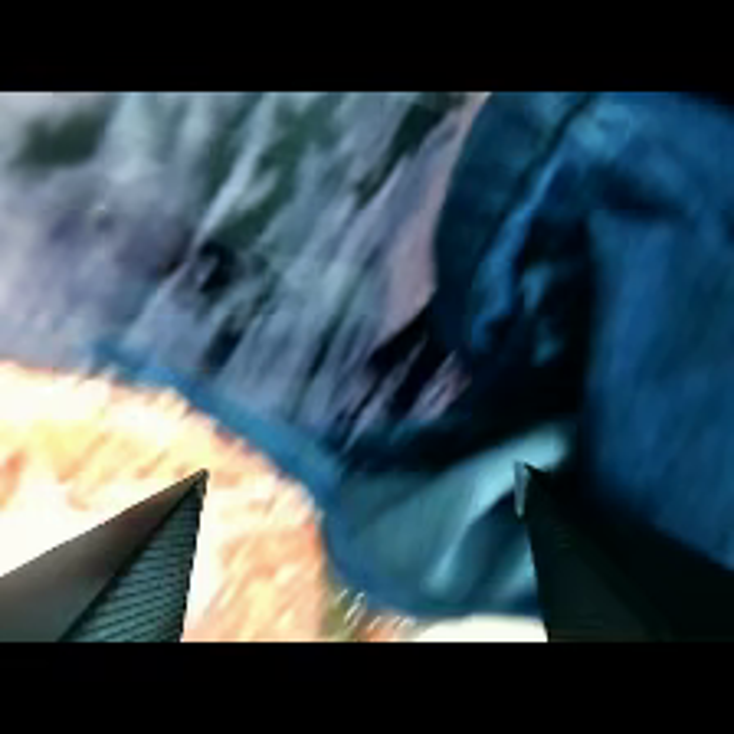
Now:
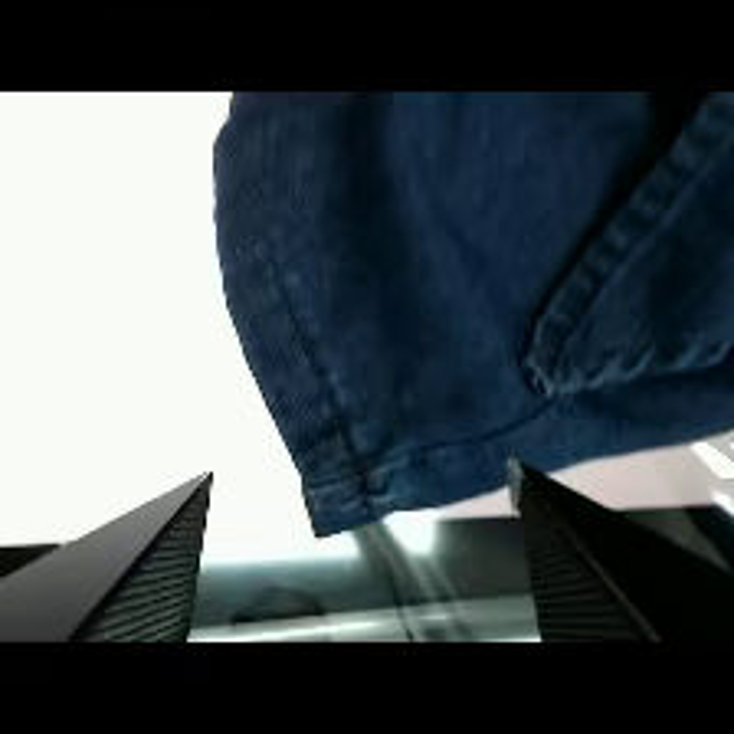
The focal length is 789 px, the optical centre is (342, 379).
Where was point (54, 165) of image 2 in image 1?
out of view
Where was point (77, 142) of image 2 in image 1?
out of view
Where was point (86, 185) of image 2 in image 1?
out of view
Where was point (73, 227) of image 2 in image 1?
out of view
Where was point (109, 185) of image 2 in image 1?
out of view
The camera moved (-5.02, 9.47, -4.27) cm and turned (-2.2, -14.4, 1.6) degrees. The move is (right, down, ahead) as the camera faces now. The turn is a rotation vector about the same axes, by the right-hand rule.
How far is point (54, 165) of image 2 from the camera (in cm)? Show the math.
Same point in image 1: out of view, so can't triangulate
Estimated depth ≈ 19.4 cm
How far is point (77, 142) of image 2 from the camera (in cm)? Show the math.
Same point in image 1: out of view, so can't triangulate
Estimated depth ≈ 19.5 cm
